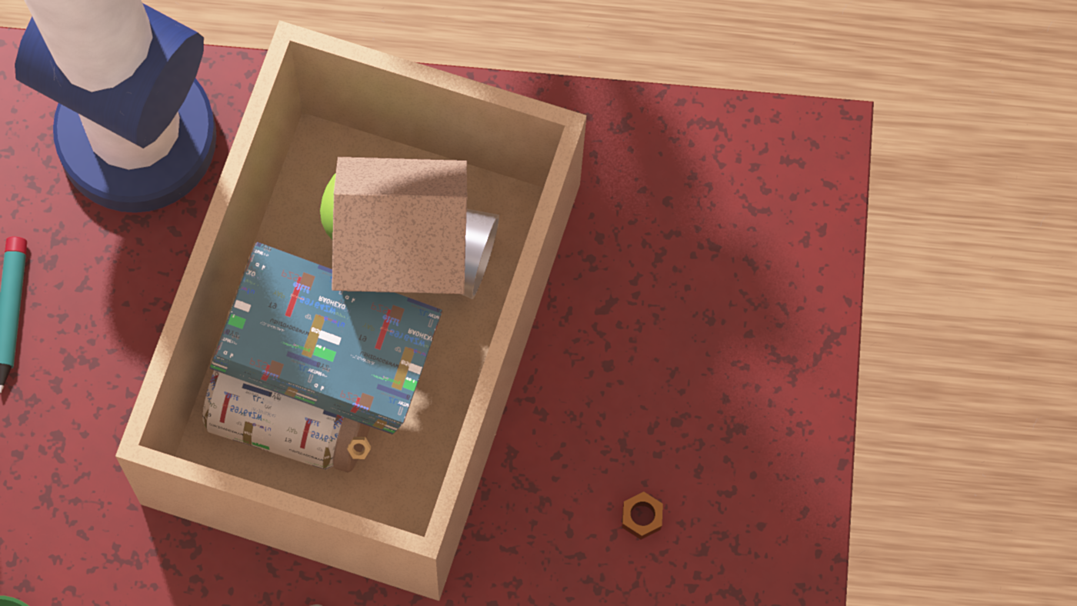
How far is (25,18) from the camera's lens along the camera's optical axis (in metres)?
3.504

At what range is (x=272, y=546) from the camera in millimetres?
2389

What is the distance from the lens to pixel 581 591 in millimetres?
2386

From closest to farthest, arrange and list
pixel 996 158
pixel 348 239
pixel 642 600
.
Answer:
pixel 348 239, pixel 642 600, pixel 996 158

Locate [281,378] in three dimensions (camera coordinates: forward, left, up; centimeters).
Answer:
(226.6, 20.0, -5.9)

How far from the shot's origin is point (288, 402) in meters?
2.341

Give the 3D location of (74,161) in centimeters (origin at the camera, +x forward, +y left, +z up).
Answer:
(244.8, 39.1, 11.9)

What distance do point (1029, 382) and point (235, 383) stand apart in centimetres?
133.2

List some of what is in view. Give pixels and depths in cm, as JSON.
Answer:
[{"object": "nut", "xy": [355, 453], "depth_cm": 233.8}, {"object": "marker", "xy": [11, 302], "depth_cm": 243.0}]

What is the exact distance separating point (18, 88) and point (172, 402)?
355 mm

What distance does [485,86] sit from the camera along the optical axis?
7.642ft

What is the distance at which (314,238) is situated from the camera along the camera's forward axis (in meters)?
2.466

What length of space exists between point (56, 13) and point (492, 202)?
50.6 centimetres

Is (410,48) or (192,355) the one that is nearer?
(192,355)

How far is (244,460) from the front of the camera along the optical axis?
240.9cm

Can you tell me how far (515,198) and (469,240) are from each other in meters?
0.103

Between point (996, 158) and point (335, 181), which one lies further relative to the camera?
point (996, 158)

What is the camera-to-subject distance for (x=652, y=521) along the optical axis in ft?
7.886
